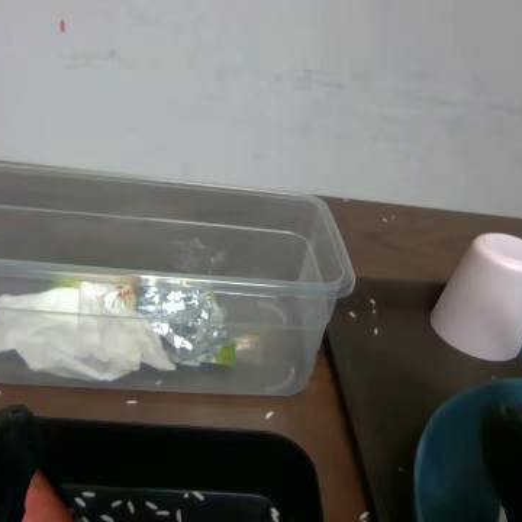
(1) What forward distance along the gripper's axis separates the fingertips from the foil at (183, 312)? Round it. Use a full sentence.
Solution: In the pointing direction, the distance still to close between the jaws and the foil at (183, 312) is 16 cm.
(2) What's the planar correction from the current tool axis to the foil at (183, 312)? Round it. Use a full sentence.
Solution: To center the foil at (183, 312) on the tool axis, the gripper moves 4 cm left and 7 cm down.
